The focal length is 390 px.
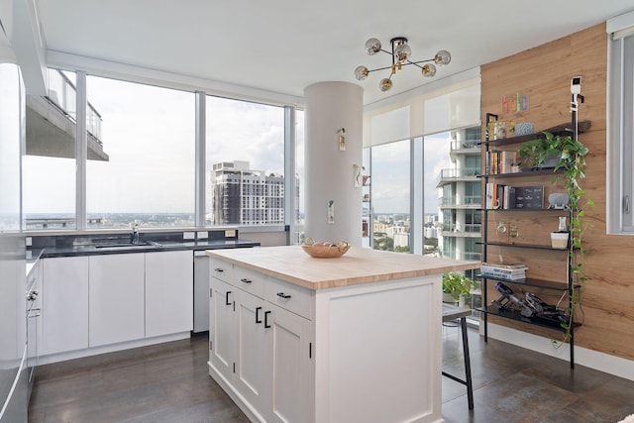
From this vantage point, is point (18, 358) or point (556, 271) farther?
point (556, 271)

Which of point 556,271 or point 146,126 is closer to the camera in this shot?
point 556,271

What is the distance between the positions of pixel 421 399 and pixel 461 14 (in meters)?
2.66

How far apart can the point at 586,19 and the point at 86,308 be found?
179 inches

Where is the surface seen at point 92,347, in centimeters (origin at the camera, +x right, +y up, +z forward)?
(-187, -113, 328)

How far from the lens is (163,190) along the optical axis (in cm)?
430

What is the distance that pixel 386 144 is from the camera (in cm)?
517

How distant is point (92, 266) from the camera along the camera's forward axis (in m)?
3.27

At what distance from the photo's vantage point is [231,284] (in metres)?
2.52

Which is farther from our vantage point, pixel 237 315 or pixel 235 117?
pixel 235 117

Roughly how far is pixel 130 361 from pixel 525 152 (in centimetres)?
370

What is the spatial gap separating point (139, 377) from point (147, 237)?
5.32ft

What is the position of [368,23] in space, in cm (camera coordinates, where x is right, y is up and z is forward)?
(40, 148, 309)

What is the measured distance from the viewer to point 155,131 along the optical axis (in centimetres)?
426

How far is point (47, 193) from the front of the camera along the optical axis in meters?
3.65

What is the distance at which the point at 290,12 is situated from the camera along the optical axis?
293cm

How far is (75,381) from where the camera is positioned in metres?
2.80

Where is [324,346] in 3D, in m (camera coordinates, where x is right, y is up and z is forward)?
(0.03, -0.59, 1.73)

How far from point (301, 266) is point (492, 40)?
8.83 feet

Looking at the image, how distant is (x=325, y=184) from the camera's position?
4531mm

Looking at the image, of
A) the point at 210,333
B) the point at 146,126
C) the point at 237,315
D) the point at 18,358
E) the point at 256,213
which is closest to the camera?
the point at 18,358

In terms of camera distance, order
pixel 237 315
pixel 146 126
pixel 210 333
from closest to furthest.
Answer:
1. pixel 237 315
2. pixel 210 333
3. pixel 146 126

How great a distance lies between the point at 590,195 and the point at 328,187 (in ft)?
8.14
